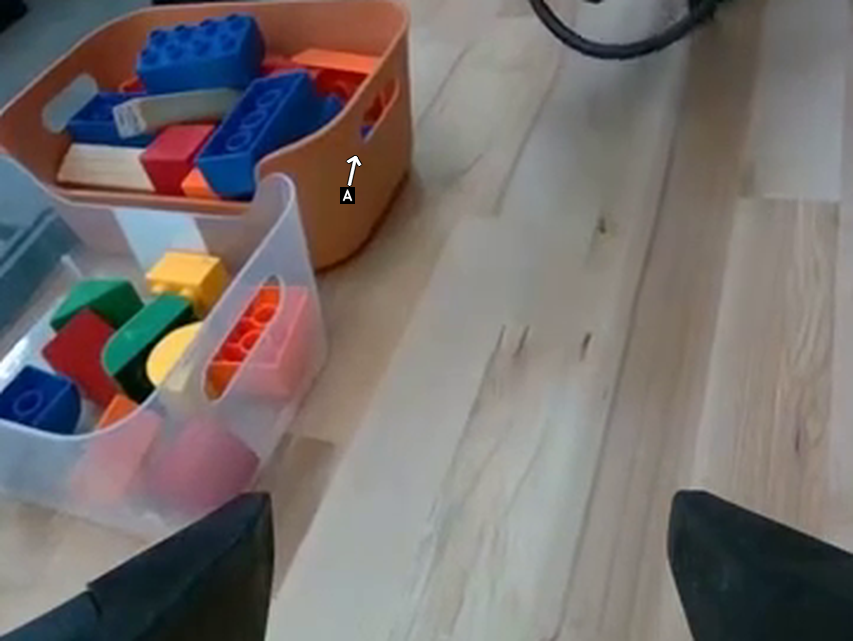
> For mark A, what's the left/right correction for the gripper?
3.2cm to the left
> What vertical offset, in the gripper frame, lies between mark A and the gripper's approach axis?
3.8cm up
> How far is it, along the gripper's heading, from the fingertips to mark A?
27.7cm
